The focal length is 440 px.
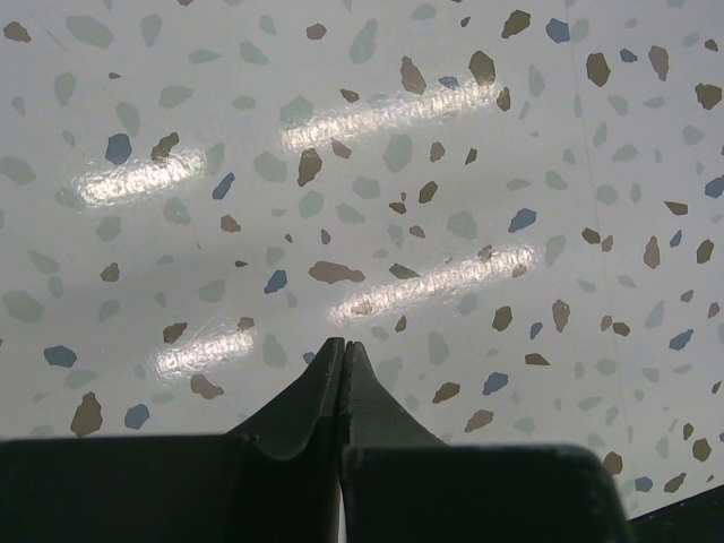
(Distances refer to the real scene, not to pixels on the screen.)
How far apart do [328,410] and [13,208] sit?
0.729ft

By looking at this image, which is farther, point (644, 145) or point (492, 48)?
point (644, 145)

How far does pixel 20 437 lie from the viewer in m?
0.236

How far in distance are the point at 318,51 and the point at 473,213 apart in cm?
12.2

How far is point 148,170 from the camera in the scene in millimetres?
224

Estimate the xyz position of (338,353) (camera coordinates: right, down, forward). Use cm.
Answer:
(-0.9, 2.2, 12.6)

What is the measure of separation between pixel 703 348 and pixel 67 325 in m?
0.396

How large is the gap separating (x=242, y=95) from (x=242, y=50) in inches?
0.87

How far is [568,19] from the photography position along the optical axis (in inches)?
9.68

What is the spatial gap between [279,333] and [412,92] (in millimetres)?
152

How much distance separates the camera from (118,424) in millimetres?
244

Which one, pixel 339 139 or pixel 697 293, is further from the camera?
pixel 697 293

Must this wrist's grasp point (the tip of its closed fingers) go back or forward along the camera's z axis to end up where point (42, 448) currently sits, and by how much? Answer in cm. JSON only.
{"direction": "back", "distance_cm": 11.6}

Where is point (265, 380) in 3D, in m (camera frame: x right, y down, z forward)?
(-0.060, 0.061, 0.253)

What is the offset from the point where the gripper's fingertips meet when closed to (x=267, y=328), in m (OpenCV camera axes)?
(-0.049, 0.006, 0.100)

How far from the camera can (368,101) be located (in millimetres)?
236

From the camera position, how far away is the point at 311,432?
7.4 centimetres

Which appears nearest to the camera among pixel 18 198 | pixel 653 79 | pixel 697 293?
pixel 18 198

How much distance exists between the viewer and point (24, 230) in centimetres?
22.0

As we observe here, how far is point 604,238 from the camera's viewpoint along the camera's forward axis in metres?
0.273

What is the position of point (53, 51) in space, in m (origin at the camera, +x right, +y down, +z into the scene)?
(-0.151, -0.107, 0.209)

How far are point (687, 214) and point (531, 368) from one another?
0.141 meters

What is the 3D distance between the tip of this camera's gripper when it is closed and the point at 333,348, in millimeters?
18

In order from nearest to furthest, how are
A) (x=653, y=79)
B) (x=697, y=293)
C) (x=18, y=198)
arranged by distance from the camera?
1. (x=18, y=198)
2. (x=653, y=79)
3. (x=697, y=293)

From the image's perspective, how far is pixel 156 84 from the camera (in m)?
0.218

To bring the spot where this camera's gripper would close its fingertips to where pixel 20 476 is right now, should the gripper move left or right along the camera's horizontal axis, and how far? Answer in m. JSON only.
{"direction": "left", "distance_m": 0.017}

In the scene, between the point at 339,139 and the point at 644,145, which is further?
the point at 644,145
